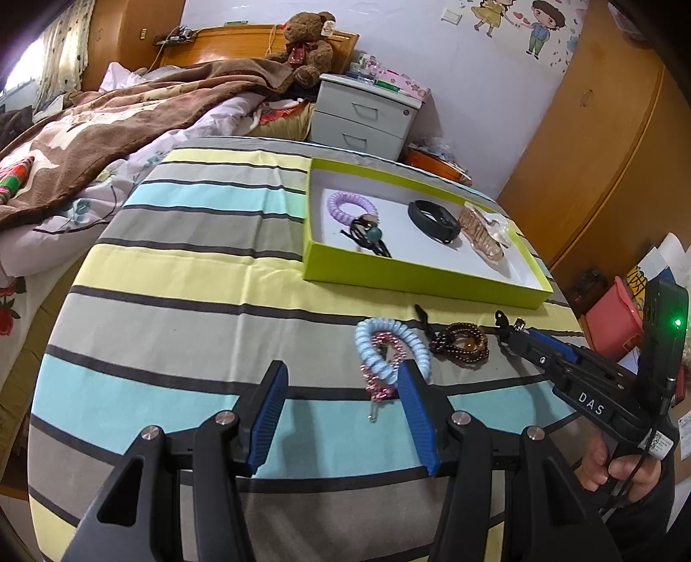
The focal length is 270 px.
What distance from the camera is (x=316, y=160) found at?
0.26 m

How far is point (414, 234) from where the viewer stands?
266 millimetres

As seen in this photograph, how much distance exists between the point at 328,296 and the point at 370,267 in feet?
0.12

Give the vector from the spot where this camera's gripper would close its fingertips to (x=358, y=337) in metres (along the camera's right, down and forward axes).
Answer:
(0.010, -0.011, 0.028)

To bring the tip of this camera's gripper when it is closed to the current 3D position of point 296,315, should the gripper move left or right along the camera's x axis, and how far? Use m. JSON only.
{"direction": "left", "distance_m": 0.029}

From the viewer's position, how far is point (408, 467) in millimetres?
125

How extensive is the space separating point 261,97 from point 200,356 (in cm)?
98.9

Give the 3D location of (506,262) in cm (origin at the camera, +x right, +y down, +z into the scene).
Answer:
(22.1, -4.7, 30.4)

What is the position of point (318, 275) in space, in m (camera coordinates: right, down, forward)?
(-0.016, -0.015, 0.186)

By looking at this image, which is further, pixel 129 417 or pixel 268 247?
pixel 268 247

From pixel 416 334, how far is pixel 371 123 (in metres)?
0.98

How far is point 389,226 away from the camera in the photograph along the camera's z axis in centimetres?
26.2

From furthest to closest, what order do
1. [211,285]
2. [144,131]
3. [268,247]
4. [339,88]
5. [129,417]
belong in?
[339,88], [144,131], [268,247], [211,285], [129,417]

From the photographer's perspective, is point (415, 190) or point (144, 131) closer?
point (415, 190)

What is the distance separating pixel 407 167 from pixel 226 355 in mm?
405

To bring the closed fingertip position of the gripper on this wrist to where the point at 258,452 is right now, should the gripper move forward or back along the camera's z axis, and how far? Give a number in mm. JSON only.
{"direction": "back", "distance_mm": 62}

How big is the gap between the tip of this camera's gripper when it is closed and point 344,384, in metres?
0.03

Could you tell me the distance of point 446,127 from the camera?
3.735ft

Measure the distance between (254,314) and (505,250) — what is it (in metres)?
0.33

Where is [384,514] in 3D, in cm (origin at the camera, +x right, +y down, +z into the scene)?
(2.3, 11.4, 10.5)

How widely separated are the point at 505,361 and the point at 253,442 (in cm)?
21.3

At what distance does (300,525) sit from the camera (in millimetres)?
93

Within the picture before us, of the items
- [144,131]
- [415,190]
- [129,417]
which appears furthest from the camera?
[144,131]

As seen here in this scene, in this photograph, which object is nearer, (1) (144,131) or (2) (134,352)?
(2) (134,352)

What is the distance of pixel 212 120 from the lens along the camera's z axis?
0.48 m

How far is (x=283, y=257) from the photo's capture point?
197mm

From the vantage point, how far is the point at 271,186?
0.26 metres
